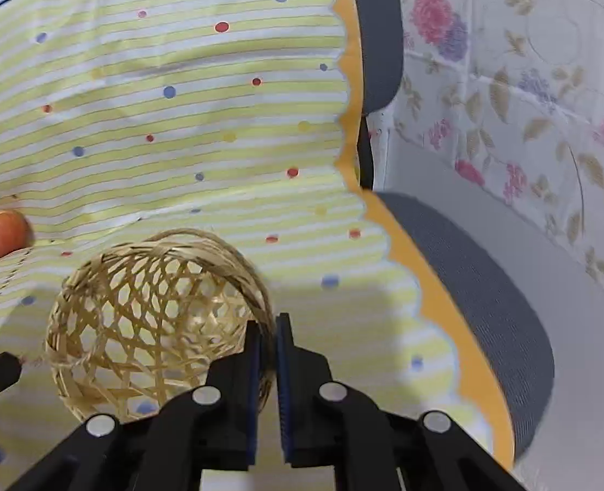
The striped cloth seen at (155, 99) — depth (metres)?
0.329 m

Tell me the distance from the viewpoint to the surface at (137, 451). Report lengths in metres.
0.060 m

depth from camera for the surface at (491, 227)
Report lengths in metres.
0.518 m

Which is closer to where the photo was taken from, the surface at (506, 261) or the surface at (272, 112)?
The surface at (272, 112)

When you look at this picture and think about how far things are from the camera, which would you say is nearer, the surface at (274, 117) or the surface at (338, 174)?
The surface at (274, 117)

